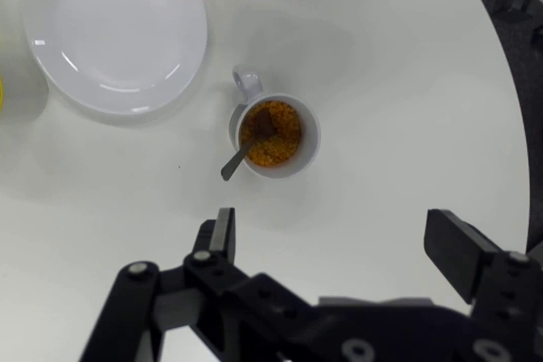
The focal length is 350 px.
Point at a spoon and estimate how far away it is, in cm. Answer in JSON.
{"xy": [266, 130], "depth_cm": 40.2}
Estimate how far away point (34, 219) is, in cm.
42.7
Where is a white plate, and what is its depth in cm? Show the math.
Position in the image: (118, 43)
Opposite edges: (33, 54), (203, 54)
Size in pixels = 203 − 33 = 170 px
Actual size ≈ 18.0 cm
Distance from the camera = focal length × actual size ÷ size in pixels = 350 × 18.0 ÷ 170 = 37.1 cm
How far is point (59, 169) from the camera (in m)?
0.418
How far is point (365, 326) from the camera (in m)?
0.078
